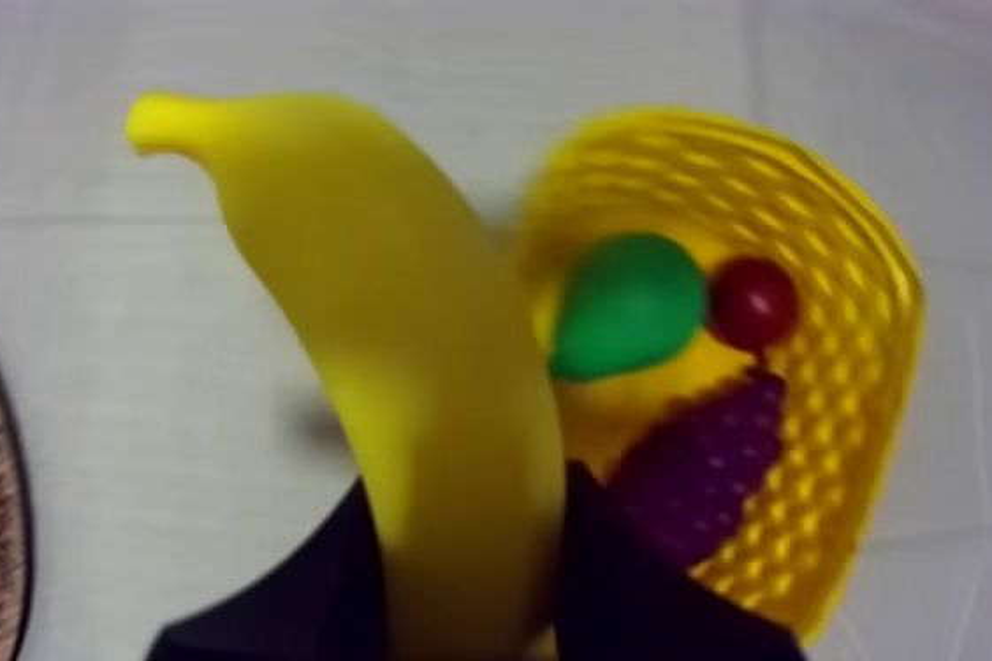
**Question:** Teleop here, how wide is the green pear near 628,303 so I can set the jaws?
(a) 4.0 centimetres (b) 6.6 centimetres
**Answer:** b

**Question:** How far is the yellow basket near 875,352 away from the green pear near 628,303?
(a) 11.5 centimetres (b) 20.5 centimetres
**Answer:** a

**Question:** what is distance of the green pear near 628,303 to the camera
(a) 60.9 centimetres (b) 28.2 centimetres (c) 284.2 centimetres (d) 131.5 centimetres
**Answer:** b

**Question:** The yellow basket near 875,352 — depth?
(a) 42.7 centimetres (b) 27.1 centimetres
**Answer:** b

